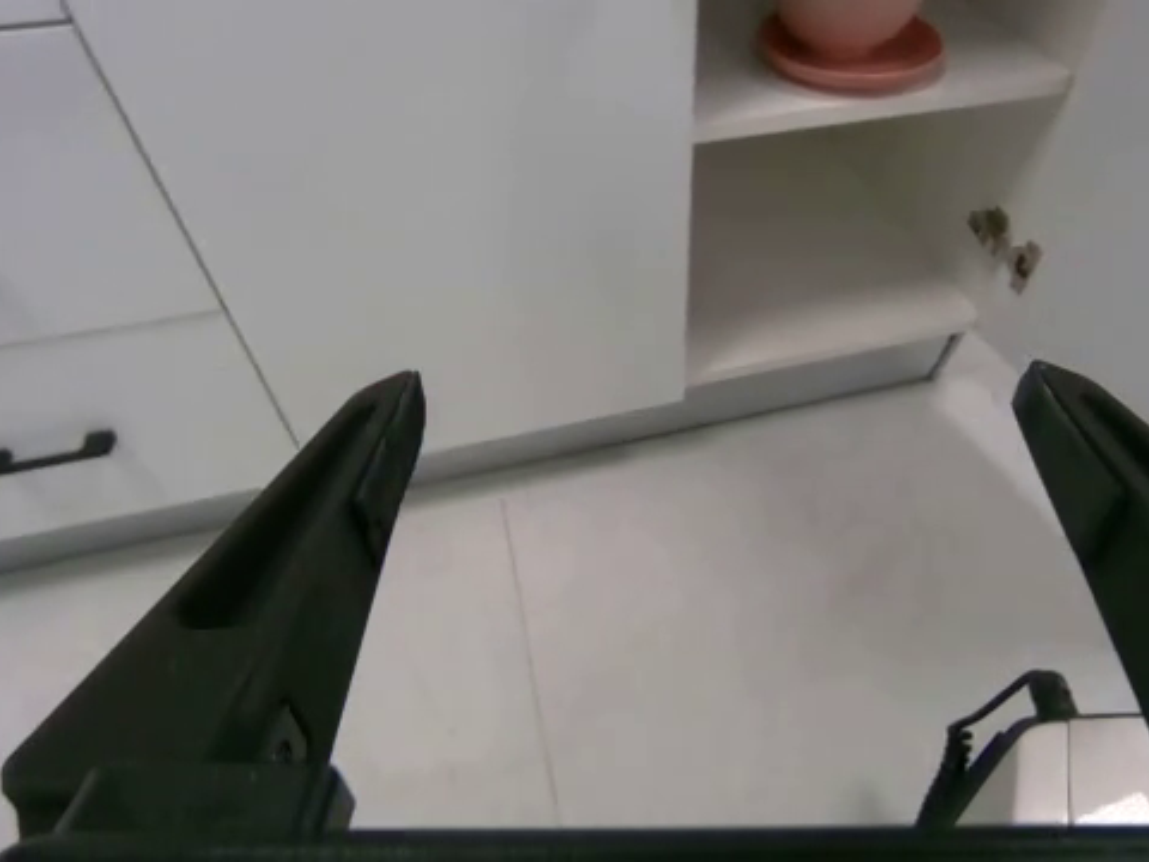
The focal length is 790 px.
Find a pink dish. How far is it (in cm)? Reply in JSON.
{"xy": [903, 63], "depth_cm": 68.6}
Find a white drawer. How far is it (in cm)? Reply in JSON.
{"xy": [154, 384], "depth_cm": 64.6}
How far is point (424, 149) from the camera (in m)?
0.56
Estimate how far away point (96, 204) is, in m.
0.53
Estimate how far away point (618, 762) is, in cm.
69.6
